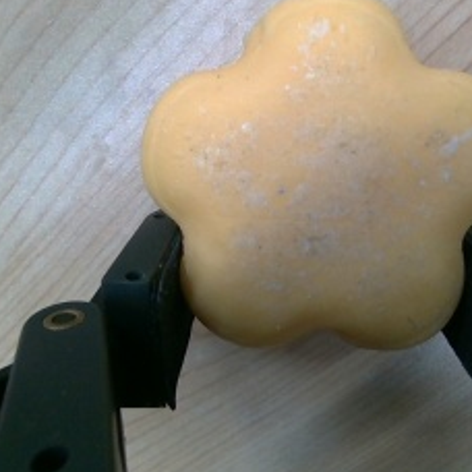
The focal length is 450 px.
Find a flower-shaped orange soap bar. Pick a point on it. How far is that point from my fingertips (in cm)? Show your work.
Where the fingertips would meet: at (305, 261), depth: about 11.4 cm
Flower-shaped orange soap bar: at (330, 152), depth: about 6.8 cm
Ahead = object depth - fingertip depth = 6.8 - 11.4 = -4.6 cm
Right of the fingertips: about 0.0 cm
Down from the fingertips: about -1.9 cm
Straight-line distance = sqrt(ahead^2 + right^2 + down^2) = sqrt((-4.6)^2 + 0.0^2 + (-1.9)^2) = 5.0 cm
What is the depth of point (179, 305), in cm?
8.0
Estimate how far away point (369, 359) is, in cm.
11.4
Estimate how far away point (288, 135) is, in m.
0.07
